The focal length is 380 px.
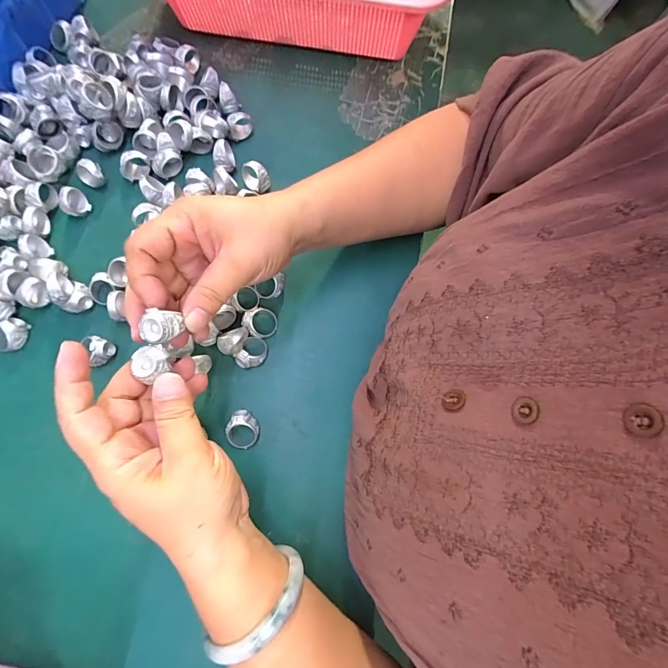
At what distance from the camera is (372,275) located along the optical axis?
358 mm

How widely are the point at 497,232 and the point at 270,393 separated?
8.28 inches

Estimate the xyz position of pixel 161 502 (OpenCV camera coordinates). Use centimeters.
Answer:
(-8.8, 8.6, 19.5)

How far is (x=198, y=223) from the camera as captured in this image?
9.06 inches

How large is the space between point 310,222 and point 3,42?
0.36 m

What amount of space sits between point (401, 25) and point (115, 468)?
432mm

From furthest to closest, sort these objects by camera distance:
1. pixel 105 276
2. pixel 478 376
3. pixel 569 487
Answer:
pixel 105 276, pixel 478 376, pixel 569 487

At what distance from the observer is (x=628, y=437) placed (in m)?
0.15

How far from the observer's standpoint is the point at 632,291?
0.548 feet

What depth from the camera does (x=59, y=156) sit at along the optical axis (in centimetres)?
34.8

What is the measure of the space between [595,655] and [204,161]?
17.01 inches

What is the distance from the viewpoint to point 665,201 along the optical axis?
0.547ft

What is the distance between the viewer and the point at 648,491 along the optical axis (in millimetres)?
141

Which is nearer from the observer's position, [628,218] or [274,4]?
[628,218]

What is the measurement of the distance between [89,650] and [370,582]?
21.1 cm

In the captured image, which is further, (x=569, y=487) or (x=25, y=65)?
(x=25, y=65)

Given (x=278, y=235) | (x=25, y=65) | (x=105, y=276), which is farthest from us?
(x=25, y=65)

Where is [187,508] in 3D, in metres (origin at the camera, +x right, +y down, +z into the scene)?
(-0.076, 0.090, 0.198)

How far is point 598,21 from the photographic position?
4.795 feet

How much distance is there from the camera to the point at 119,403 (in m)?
0.23

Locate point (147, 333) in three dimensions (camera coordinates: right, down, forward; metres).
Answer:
(-0.106, -0.001, 0.219)

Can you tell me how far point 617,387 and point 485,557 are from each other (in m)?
0.09

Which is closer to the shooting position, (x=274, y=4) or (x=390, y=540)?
(x=390, y=540)
